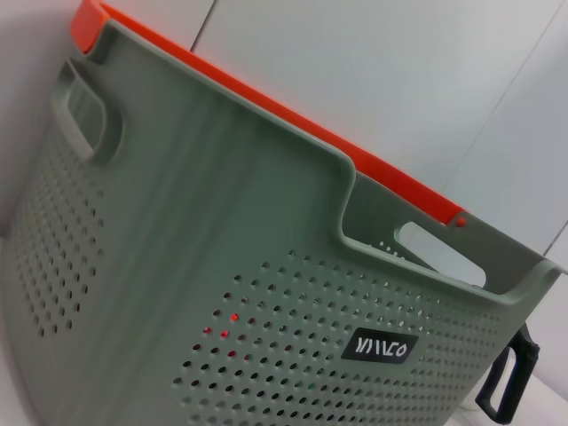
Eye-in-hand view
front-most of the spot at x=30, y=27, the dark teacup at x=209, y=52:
not found
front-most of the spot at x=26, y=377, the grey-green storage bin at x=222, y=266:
the grey-green storage bin at x=222, y=266
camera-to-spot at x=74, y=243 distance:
28.0 centimetres
